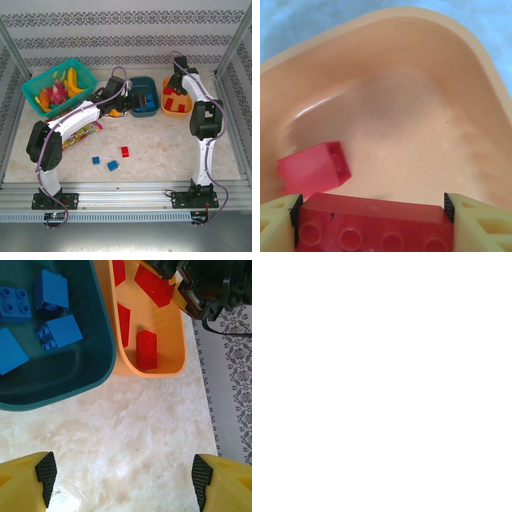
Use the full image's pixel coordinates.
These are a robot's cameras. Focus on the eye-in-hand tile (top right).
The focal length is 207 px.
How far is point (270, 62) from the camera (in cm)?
11.4
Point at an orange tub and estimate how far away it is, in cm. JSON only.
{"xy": [424, 121], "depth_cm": 16.5}
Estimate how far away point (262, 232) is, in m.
0.061
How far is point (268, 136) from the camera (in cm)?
15.2
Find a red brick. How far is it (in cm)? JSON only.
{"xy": [371, 223], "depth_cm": 7.3}
